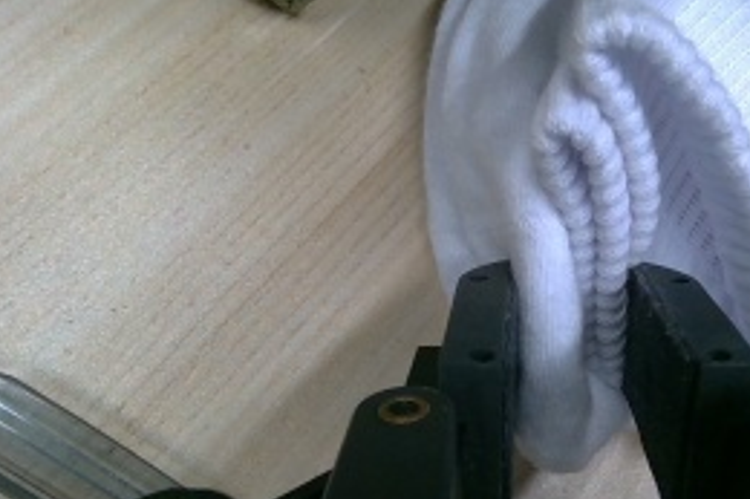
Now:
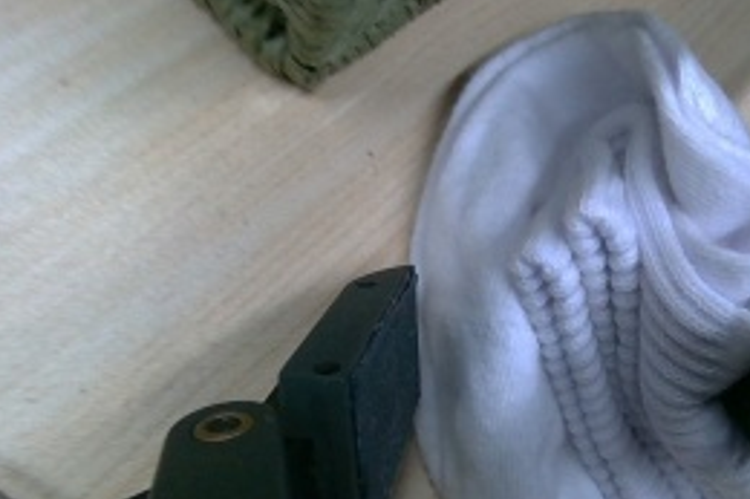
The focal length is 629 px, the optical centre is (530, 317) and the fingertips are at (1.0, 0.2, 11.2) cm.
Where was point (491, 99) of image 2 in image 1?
[476, 4]
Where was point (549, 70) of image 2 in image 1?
out of view
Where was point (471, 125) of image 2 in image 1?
[461, 33]
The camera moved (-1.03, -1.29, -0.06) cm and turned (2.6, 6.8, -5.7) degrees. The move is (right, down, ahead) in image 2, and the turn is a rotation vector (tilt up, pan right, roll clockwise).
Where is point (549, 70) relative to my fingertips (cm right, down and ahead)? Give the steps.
Match in image 1: out of view, so can't triangulate
Depth ~ 9.9 cm
Right of the camera = (x - centre x) * depth / focal length = (549 - 530) * 9.9 / 629 = 0.3 cm
Down from the camera = (y - centre y) * depth / focal length = (70 - 317) * 9.9 / 629 = -3.9 cm
From the fingertips = (right, down, depth) - fingertips = (0.3, -3.9, 9.9) - (1.0, 0.2, 11.2) = (-0.7, -4.1, -1.3) cm
Between the fingers? no
